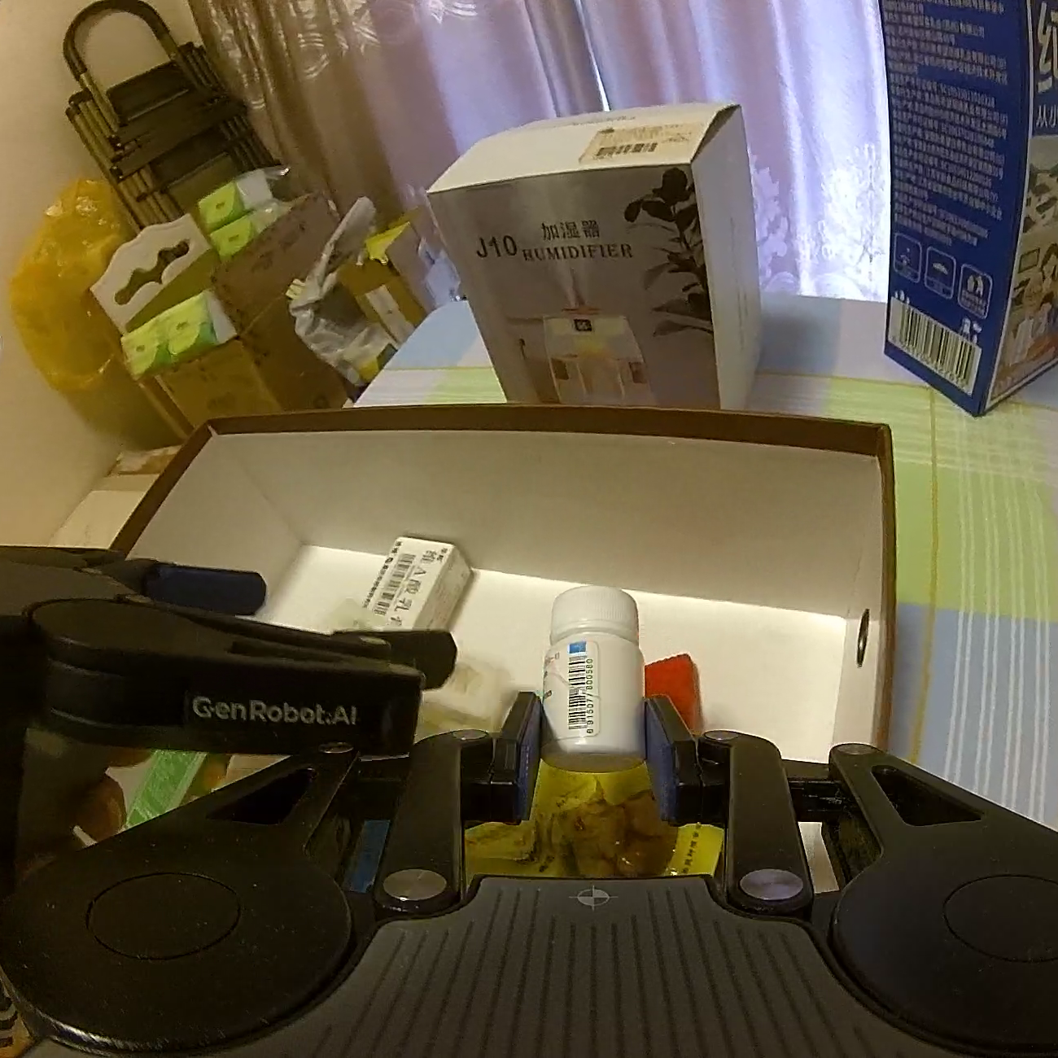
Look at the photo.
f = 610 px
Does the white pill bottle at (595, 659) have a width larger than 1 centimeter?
yes
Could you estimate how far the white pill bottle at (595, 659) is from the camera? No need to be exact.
It's roughly 14 centimeters from the lens.
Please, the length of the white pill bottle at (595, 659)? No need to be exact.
Probably 5 centimeters.
